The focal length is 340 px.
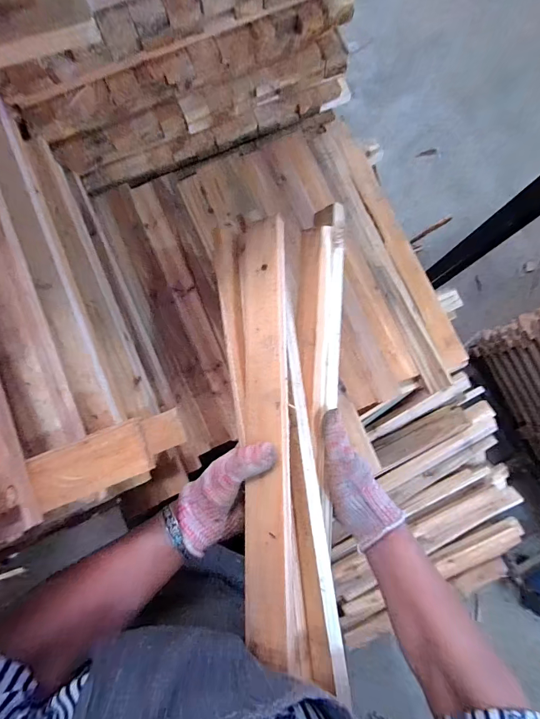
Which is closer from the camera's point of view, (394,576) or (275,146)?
(394,576)

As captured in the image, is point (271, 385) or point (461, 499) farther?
point (461, 499)

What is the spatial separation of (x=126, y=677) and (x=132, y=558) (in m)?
0.123

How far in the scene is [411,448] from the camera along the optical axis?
30.79 inches

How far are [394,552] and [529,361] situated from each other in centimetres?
168.0

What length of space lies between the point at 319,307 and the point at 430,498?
2.252 feet

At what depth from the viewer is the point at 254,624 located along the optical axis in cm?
30.2

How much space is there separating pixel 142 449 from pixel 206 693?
6.47 inches

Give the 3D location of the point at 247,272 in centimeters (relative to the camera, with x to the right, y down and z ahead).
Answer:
(-2.6, -10.2, 39.3)

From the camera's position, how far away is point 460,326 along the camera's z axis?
2.250 m

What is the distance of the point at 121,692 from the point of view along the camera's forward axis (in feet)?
0.650

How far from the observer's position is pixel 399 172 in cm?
217.6

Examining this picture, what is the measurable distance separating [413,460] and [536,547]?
1.966 meters

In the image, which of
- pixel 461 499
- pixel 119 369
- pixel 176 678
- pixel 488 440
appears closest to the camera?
pixel 176 678

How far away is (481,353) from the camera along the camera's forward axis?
1900 mm

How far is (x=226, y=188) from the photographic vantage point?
0.613m

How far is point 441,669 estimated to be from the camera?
1.002 feet

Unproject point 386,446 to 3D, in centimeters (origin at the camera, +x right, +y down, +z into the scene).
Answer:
(27.6, 20.6, 79.6)

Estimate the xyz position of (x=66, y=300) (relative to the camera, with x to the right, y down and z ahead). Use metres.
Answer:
(-0.231, -0.067, 0.381)

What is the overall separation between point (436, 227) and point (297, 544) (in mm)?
2313

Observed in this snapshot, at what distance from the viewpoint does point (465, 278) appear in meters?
2.116

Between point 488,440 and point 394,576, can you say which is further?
point 488,440

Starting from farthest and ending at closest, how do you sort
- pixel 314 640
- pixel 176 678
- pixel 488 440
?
1. pixel 488 440
2. pixel 314 640
3. pixel 176 678
